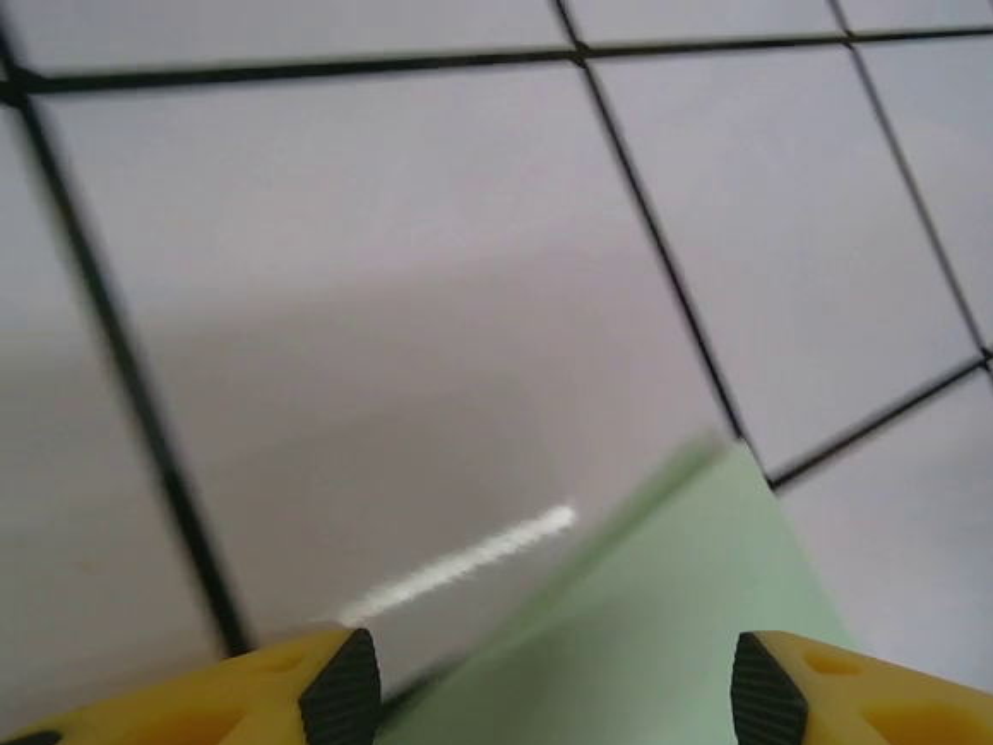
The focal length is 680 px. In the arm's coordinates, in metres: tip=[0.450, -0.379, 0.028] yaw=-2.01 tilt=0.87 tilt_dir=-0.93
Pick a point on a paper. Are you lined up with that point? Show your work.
Paper: at (685, 649)
Going straight down, the gripper lands at: (504, 654)
Gap right in the picture ~ 0.036 m
Gap up in the picture ~ -0.001 m
Picture right, in the arm's axes = (cos(yaw), sin(yaw)) = (cos(-2.01), sin(-2.01)) = (-0.425, -0.905)
Picture up, in the arm's axes = (-sin(yaw), cos(yaw)) = (0.905, -0.425)
Move = gap right * picture right + gap up * picture up = 0.036 * (-0.425, -0.905) + (-0.001) * (0.905, -0.425) = (-0.016, -0.032) m
Target = tip + move = (0.450, -0.379) + (-0.016, -0.032) = (0.434, -0.411) m
Length of the move = sqrt((-0.016)**2 + (-0.032)**2) = 0.036 m
Lined up (within 0.02 m)? 0.036 >= 0.02, so no
